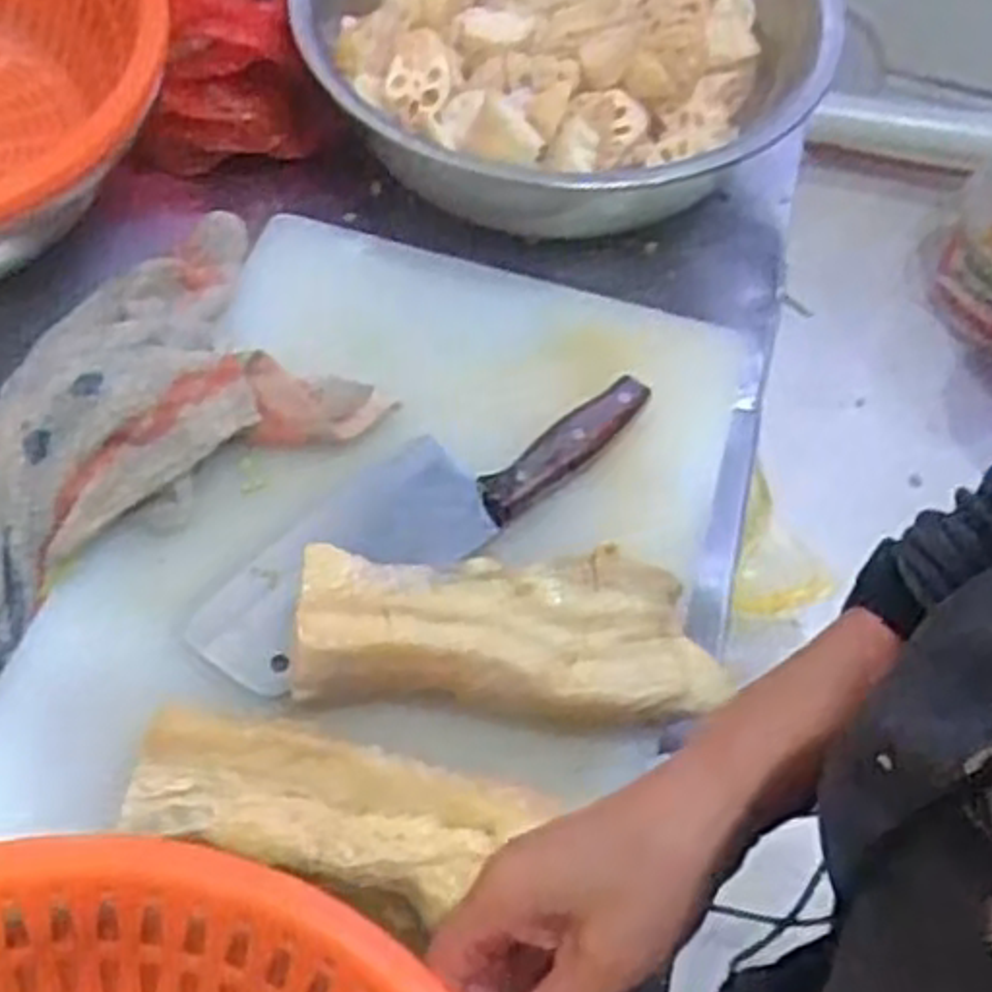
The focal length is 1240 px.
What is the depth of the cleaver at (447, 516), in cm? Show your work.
Edges: (221, 675), (632, 375)
Actual size ≈ 28.2 cm
Apparent size = √((632 − 221)² + (675 − 375)²) = 509 px
Depth = focal length × actual size ÷ apparent size = 1240 × 28.2 ÷ 509 = 68.7 cm
